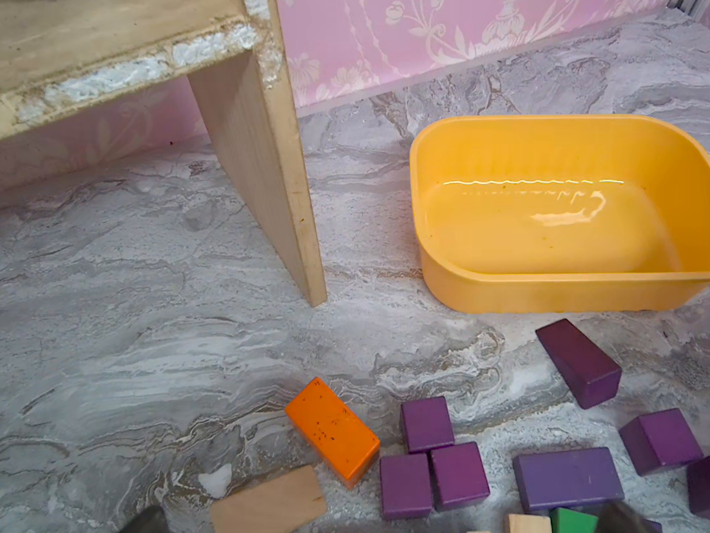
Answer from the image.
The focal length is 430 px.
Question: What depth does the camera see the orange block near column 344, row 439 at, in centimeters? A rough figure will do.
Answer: 27 centimeters or so.

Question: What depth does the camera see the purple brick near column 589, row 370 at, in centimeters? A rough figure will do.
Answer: 30 centimeters or so.

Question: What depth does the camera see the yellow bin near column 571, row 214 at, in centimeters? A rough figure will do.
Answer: 40 centimeters or so.

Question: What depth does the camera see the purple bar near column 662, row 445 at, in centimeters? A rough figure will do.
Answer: 27 centimeters or so.

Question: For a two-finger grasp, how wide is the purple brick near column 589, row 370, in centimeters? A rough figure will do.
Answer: Probably around 3 centimeters.

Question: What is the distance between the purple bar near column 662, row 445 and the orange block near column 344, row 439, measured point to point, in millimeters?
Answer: About 197 millimeters apart.

